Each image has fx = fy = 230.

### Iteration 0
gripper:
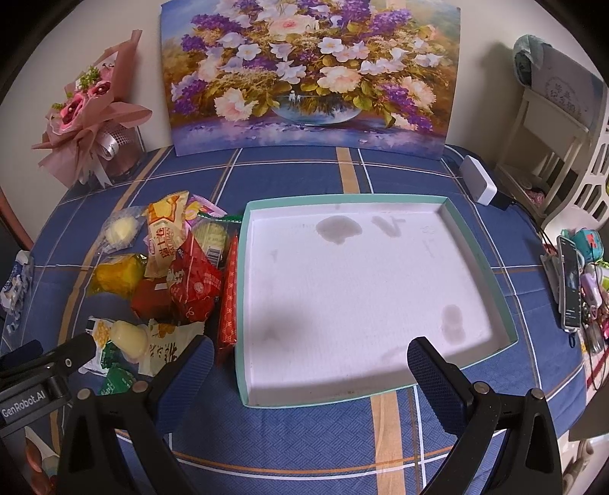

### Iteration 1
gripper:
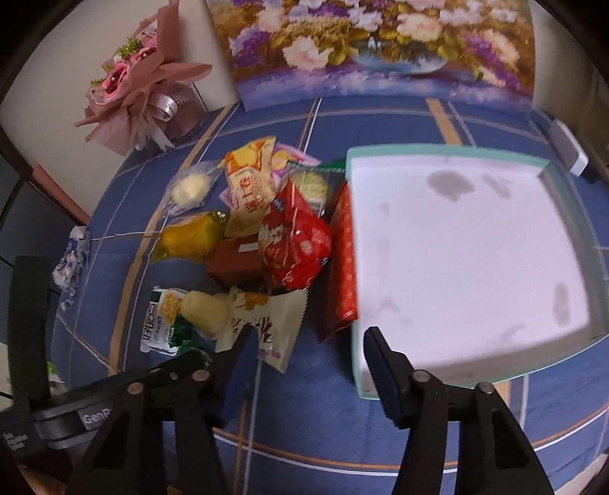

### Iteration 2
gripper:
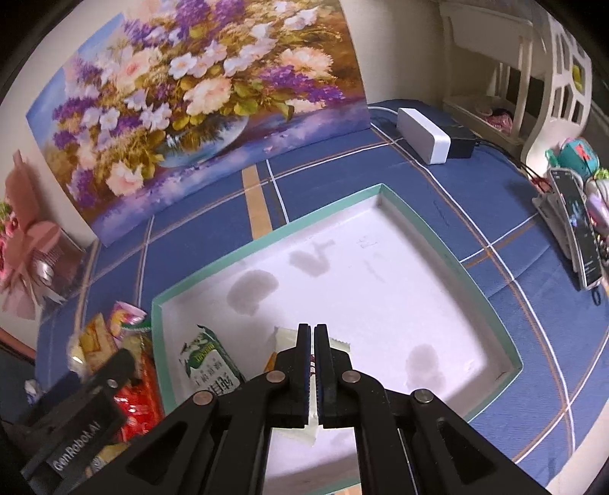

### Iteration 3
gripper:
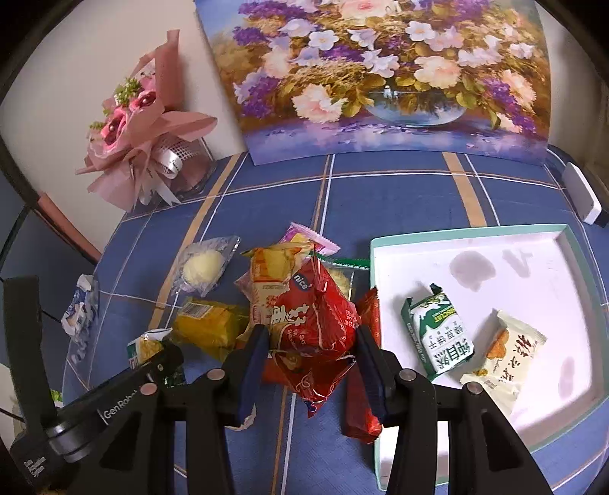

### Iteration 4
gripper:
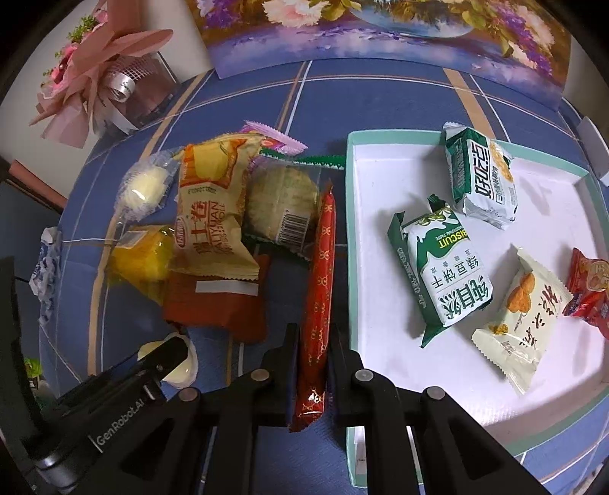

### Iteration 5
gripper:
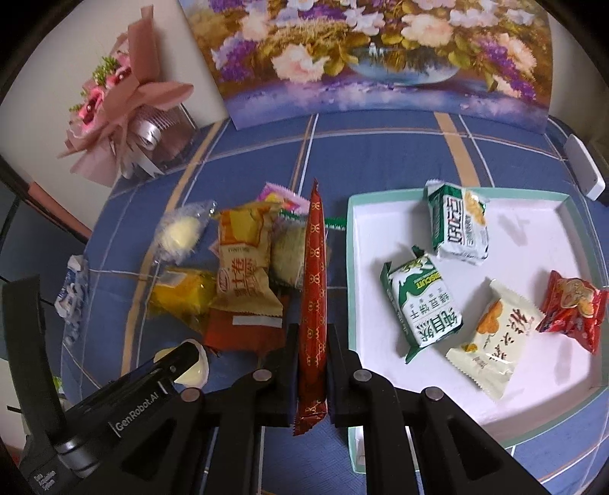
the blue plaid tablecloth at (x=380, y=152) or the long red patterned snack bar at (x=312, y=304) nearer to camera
Weighing the blue plaid tablecloth at (x=380, y=152) against the long red patterned snack bar at (x=312, y=304) for camera distance, the nearer is the long red patterned snack bar.
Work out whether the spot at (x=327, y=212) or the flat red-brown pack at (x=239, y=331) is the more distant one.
Of the spot at (x=327, y=212) and the flat red-brown pack at (x=239, y=331), the camera is farther from the spot at (x=327, y=212).
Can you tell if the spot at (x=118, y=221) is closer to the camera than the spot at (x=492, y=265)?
no
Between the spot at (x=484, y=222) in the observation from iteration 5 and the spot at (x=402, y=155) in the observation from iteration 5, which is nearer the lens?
From the camera's viewpoint, the closer of the spot at (x=402, y=155) in the observation from iteration 5 and the spot at (x=484, y=222) in the observation from iteration 5 is the spot at (x=484, y=222) in the observation from iteration 5.
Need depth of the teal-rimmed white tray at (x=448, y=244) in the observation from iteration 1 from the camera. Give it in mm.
Along the camera's viewing axis, the teal-rimmed white tray at (x=448, y=244) in the observation from iteration 1 is 185mm out.
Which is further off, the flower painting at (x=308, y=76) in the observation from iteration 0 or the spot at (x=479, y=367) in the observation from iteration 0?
Of the flower painting at (x=308, y=76) in the observation from iteration 0 and the spot at (x=479, y=367) in the observation from iteration 0, the one with the larger depth is the flower painting at (x=308, y=76) in the observation from iteration 0.
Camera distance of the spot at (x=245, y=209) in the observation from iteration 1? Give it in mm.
Relative to the camera, the spot at (x=245, y=209) in the observation from iteration 1 sits at a depth of 193mm.
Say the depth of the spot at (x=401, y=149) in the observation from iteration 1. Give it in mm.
The distance between the camera and the spot at (x=401, y=149) in the observation from iteration 1 comes out to 214mm.
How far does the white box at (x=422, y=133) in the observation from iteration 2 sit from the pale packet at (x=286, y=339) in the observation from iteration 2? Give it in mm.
Measured in 3D, the distance from the pale packet at (x=286, y=339) in the observation from iteration 2 to the white box at (x=422, y=133) in the observation from iteration 2 is 320mm.
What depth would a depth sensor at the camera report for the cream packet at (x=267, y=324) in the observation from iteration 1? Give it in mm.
The cream packet at (x=267, y=324) in the observation from iteration 1 has a depth from the camera of 168mm.
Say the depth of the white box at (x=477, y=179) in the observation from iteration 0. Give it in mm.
From the lens, the white box at (x=477, y=179) in the observation from iteration 0 is about 339mm away.
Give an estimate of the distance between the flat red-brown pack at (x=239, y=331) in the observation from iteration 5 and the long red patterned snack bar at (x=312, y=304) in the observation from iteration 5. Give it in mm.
distance from the flat red-brown pack at (x=239, y=331) in the observation from iteration 5 to the long red patterned snack bar at (x=312, y=304) in the observation from iteration 5 is roughly 116mm
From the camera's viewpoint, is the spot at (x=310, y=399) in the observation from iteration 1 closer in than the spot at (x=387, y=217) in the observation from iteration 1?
yes
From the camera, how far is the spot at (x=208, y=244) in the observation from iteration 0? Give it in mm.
The distance between the lens and the spot at (x=208, y=244) in the observation from iteration 0 is 250mm.
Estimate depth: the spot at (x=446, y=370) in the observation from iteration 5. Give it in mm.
The spot at (x=446, y=370) in the observation from iteration 5 lies at roughly 152mm from the camera.
